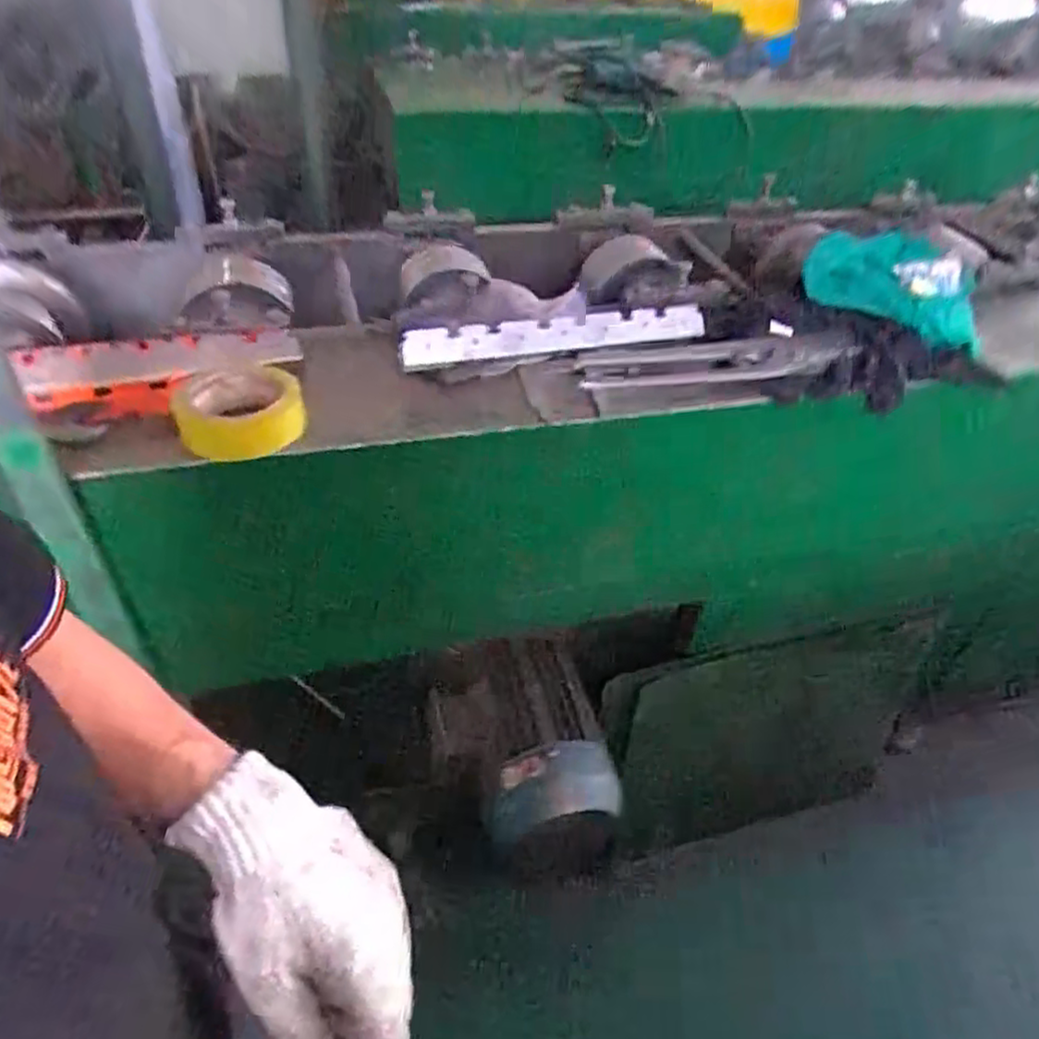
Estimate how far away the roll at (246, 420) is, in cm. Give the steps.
Opposite edges: (170, 414), (307, 414)
True size ≈ 12.7 cm
Apparent size = 307 − 170 = 137 px
Focal length ≈ 710 px
Distance from the camera = focal length × true size ÷ apparent size = 710 × 12.7 ÷ 137 = 65.8 cm
